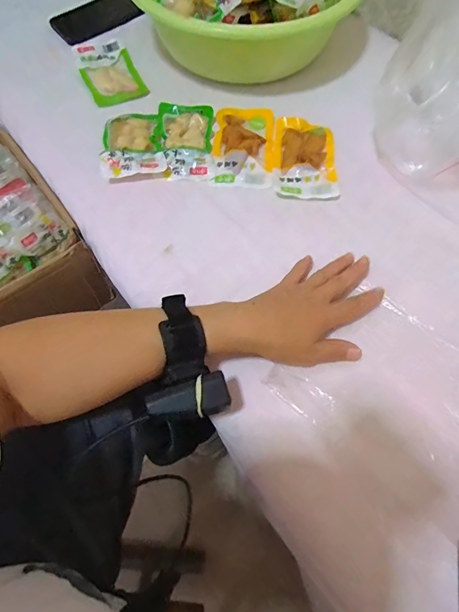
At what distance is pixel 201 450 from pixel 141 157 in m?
0.501

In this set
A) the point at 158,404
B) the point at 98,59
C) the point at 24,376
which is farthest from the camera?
the point at 98,59

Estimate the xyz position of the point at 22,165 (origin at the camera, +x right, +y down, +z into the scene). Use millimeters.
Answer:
(-317, -215, 580)

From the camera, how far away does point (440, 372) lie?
365 mm

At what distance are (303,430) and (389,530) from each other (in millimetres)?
102

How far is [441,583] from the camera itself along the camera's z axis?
0.968 feet

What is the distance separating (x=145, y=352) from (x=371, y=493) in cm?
22.5

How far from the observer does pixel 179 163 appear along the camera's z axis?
0.488 m

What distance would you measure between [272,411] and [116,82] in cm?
51.3

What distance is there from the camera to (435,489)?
1.053ft

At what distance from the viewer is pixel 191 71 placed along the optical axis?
591 mm

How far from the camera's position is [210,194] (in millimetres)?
472

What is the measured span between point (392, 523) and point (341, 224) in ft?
1.008

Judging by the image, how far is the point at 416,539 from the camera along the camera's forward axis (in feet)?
1.009

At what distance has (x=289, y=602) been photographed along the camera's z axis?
708 mm

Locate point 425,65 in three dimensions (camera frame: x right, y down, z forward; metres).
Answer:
(0.243, -0.300, 0.470)

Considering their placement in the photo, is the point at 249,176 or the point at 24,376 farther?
the point at 249,176

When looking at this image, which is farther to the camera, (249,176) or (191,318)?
(249,176)

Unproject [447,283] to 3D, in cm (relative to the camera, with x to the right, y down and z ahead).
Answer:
(24.4, -2.6, 42.2)

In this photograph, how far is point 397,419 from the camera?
1.132ft

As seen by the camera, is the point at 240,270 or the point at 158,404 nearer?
the point at 158,404

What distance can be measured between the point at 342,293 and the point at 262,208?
14.7 cm

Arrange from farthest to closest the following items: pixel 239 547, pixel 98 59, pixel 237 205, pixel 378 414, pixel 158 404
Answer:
1. pixel 239 547
2. pixel 98 59
3. pixel 237 205
4. pixel 378 414
5. pixel 158 404
